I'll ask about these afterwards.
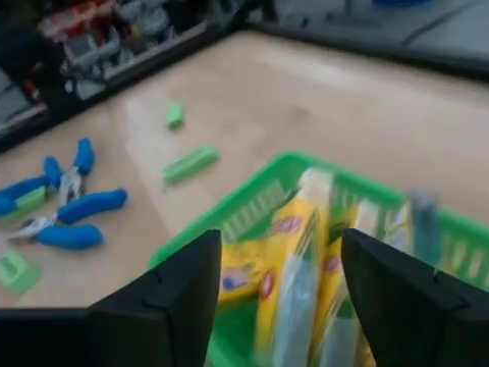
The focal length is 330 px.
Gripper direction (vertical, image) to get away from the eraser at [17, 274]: up.
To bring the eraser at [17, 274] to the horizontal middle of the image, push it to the right.
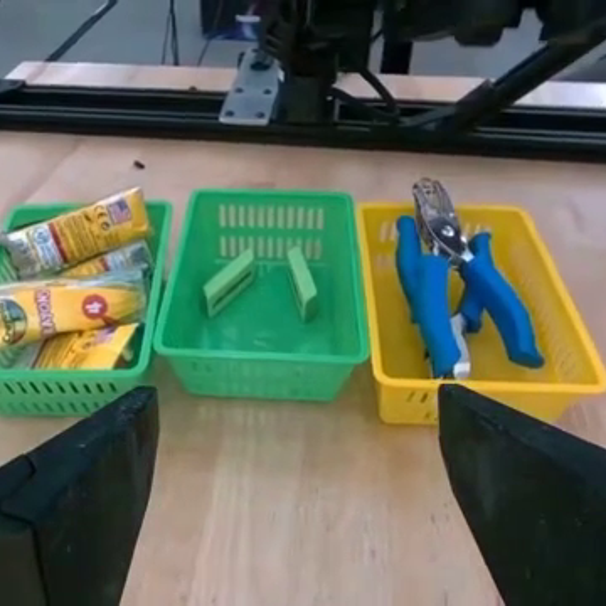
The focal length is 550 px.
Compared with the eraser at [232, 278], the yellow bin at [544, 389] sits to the right in the photo.
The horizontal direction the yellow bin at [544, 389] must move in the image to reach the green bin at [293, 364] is left.
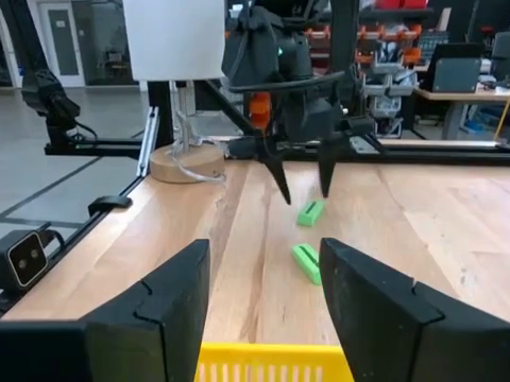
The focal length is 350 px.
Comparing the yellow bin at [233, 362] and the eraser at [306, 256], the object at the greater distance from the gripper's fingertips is the eraser.
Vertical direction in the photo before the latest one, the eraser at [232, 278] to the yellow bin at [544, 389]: down.
